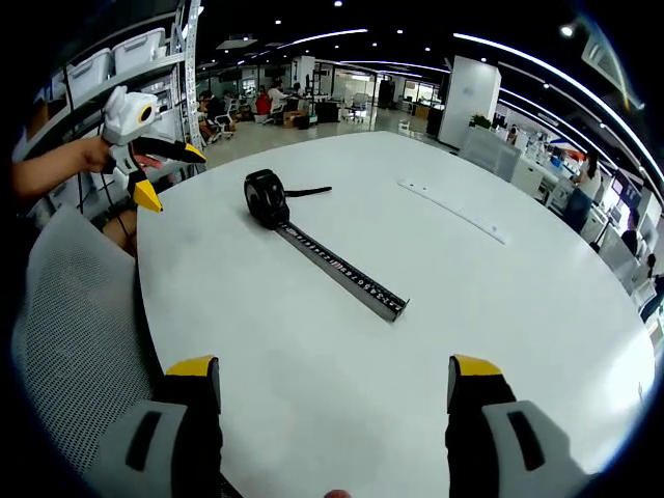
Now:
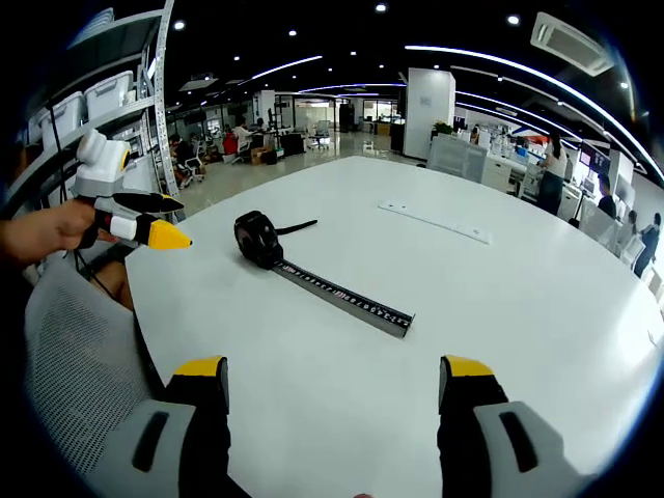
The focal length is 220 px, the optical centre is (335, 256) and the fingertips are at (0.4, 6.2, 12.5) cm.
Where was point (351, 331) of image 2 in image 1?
[343, 308]
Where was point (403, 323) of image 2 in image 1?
[395, 307]
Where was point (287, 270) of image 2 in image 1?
[290, 232]
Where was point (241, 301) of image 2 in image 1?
[239, 257]
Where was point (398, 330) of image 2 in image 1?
[389, 313]
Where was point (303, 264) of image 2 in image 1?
[307, 228]
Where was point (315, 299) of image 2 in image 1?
[313, 267]
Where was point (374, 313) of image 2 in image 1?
[367, 291]
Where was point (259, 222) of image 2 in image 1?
[268, 181]
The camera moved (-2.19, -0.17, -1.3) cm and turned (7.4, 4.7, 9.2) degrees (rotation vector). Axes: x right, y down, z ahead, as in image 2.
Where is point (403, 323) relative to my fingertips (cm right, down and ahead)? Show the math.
Match in image 1: (395, 307)
Lens distortion: too large to triangulate
Estimated depth ~ 24.6 cm
Right of the camera ~ 8.2 cm
Down from the camera ~ 8.1 cm
Offset = (right, down, depth) - fingertips = (8.2, 8.1, 24.6) - (0.4, 6.2, 12.5) = (7.8, 1.9, 12.1) cm
Would the fingertips close on that exact spot? no
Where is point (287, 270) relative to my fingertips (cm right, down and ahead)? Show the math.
Match in image 1: (290, 232)
Lens distortion: small
Corrected for the turn = (290, 232) rotated by (-7.4, -4.7, -9.2) degrees = (270, 269)
Parallax in x = 270 - 287 = -17 px
Pixels from centre = 270 - 335 = -65 px
Depth = (focal length * move right - pixels from centre * move ahead) / parallax = (220 * (-2.19) - (-65) * (-1.3)) / (-17) = (-481.8 - 84.5) / (-17) = -566.3 / (-17) = 33.3 cm
Right of the camera ~ -7.4 cm
Down from the camera ~ 2.2 cm
Offset = (right, down, depth) - fingertips = (-7.4, 2.2, 33.3) - (0.4, 6.2, 12.5) = (-7.8, -4.0, 20.8) cm
Would the fingertips close on that exact spot? no
